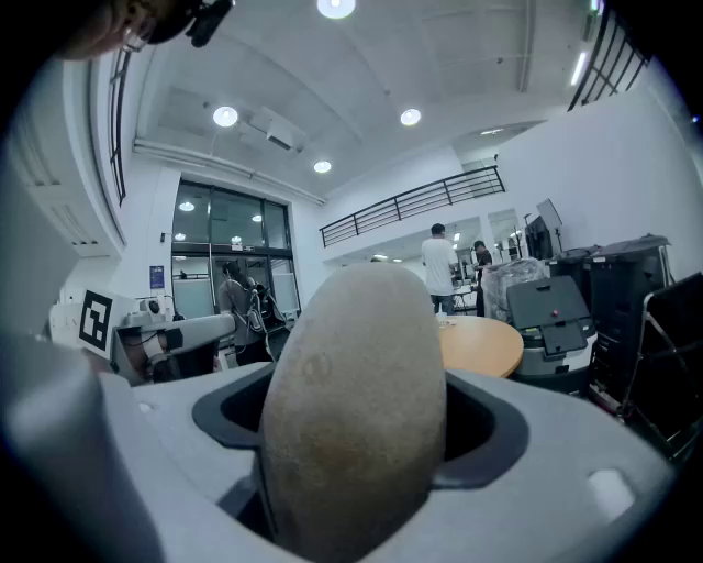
Q: If I'm looking through this camera, how far away is the surface at x=375, y=133? (in meters)
A: It's 4.17 meters away.
Q: closest to cam between the surface at x=470, y=147 and the surface at x=508, y=263?
A: the surface at x=508, y=263
Q: how much farther is the surface at x=261, y=224 compared to the surface at x=459, y=343
(in meters)
A: It's 3.86 meters farther away.
Q: Could you work out the distance between the surface at x=459, y=343 and the surface at x=261, y=224? (in meters)
A: 5.48 meters
Q: What's the camera depth reading for the surface at x=444, y=147? (in meters)
A: It's roughly 3.94 meters from the lens.
